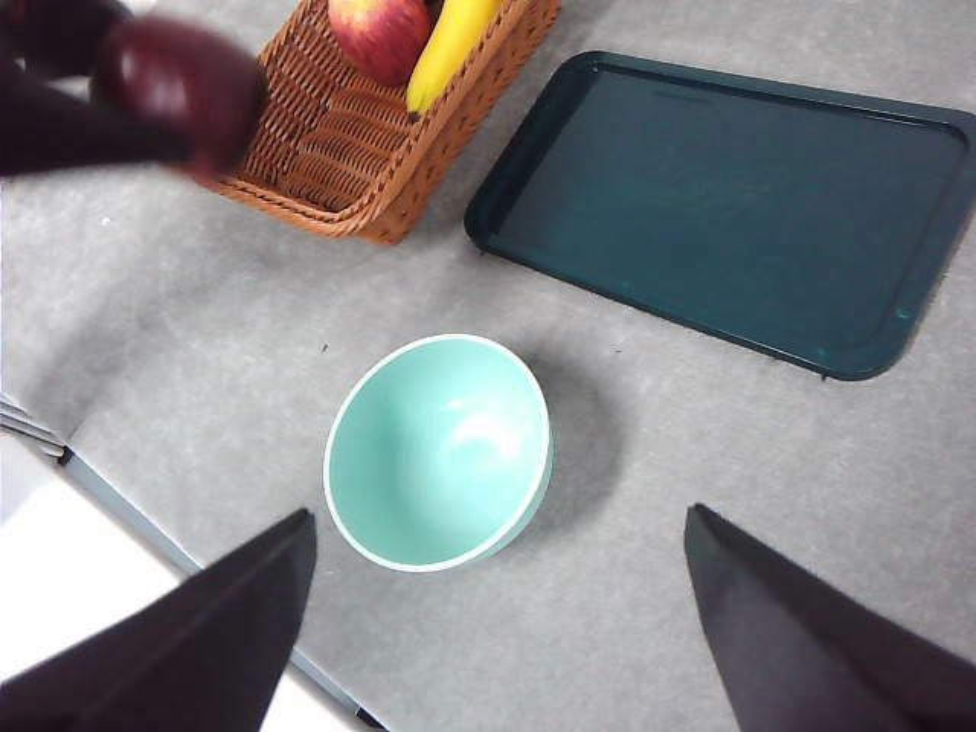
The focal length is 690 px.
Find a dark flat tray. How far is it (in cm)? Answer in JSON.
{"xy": [723, 208], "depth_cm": 39.1}
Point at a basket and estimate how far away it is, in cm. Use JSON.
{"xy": [366, 151], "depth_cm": 51.4}
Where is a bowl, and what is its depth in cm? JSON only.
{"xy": [441, 453], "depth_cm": 38.6}
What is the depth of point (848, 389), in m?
0.330
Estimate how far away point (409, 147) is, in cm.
41.9
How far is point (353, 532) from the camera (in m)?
0.316
